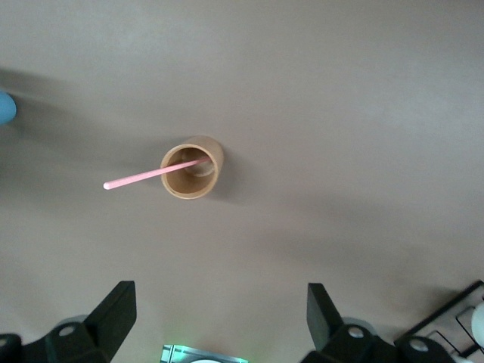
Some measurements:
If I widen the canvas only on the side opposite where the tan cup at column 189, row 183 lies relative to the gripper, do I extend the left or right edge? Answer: right
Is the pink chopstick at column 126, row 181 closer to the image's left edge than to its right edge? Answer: yes
